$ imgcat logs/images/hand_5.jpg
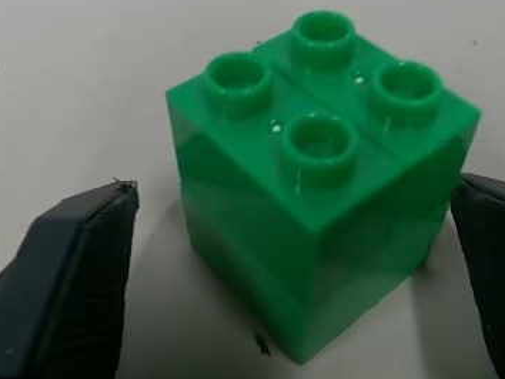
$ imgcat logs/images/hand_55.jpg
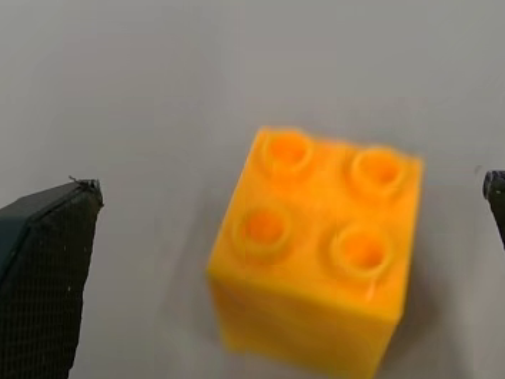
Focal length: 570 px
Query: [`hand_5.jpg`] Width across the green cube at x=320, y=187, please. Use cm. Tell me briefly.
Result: Measured across, the green cube at x=320, y=187 comes to 4.9 cm.
